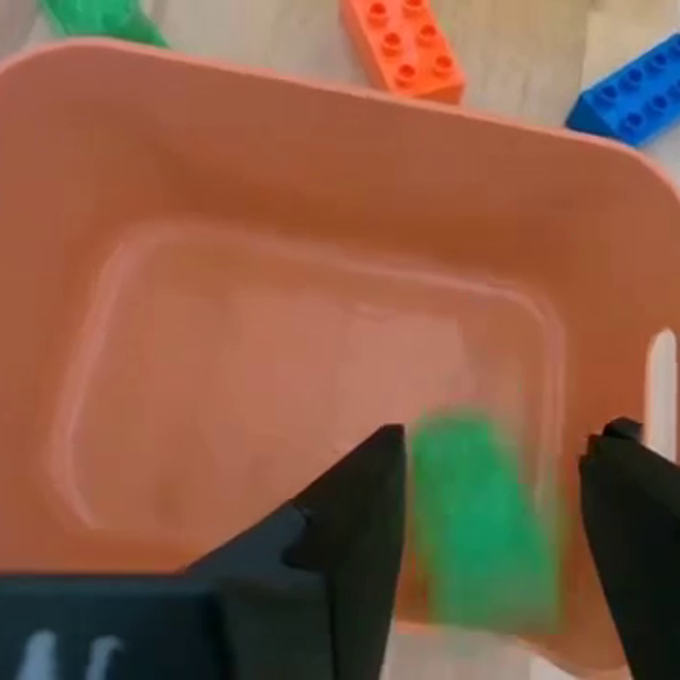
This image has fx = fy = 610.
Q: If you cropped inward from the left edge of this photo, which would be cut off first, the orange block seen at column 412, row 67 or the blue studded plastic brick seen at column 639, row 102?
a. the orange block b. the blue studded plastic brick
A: a
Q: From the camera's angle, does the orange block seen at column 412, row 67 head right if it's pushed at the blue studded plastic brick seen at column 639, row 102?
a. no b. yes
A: b
